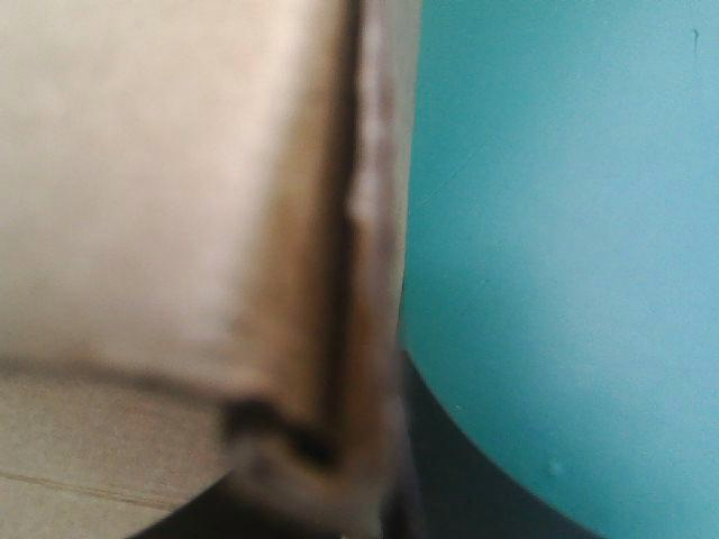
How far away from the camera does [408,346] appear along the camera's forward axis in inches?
8.27

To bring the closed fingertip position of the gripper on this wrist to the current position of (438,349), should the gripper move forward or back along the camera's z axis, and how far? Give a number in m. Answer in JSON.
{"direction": "forward", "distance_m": 0.084}

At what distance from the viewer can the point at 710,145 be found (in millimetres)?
199

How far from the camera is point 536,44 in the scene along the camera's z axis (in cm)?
23.1

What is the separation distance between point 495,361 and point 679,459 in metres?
0.062

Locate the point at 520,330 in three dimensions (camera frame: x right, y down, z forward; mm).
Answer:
(58, 31, 200)

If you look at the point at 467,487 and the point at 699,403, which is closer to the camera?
the point at 467,487

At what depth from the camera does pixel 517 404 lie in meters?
0.194

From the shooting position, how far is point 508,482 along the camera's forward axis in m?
0.073

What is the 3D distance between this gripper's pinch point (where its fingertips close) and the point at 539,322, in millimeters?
100

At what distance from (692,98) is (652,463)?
0.130 m

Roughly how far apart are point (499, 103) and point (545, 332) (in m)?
0.094

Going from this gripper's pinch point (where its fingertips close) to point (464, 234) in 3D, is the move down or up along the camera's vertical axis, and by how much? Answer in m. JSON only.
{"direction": "up", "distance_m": 0.036}

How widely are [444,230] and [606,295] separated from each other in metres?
0.062

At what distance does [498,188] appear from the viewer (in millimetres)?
218

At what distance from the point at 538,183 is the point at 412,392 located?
5.47 inches

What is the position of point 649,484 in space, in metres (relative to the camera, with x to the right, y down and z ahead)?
(0.091, 0.076, 0.176)

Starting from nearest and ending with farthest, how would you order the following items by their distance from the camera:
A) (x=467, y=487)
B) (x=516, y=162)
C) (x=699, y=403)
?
(x=467, y=487) < (x=699, y=403) < (x=516, y=162)

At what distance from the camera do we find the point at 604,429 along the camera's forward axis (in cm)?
18.4

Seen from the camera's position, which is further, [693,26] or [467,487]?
[693,26]

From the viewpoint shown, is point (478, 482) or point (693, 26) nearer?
point (478, 482)

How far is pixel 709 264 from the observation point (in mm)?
188

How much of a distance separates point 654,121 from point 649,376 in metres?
0.093

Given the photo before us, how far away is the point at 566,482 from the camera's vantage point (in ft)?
0.599

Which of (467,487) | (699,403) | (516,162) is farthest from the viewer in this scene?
(516,162)

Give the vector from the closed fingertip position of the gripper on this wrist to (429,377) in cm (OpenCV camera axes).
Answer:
(2.5, 1.7, 8.2)

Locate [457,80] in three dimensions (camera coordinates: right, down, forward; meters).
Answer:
(0.042, -0.069, 0.236)
